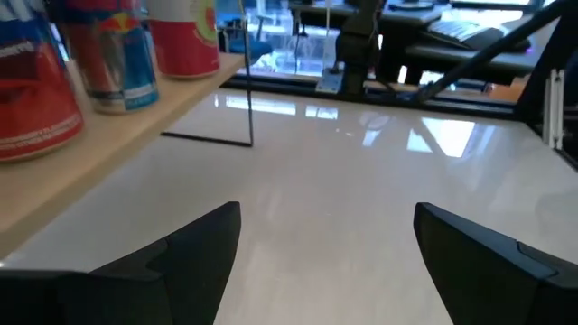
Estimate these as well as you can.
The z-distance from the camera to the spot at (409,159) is four hundred seventy-two millimetres.
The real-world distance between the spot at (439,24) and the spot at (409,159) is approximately seven hundred forty-seven millimetres.
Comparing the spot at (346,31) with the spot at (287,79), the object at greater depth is the spot at (287,79).
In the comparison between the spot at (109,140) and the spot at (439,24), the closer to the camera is the spot at (109,140).
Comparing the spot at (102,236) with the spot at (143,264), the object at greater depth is the spot at (102,236).
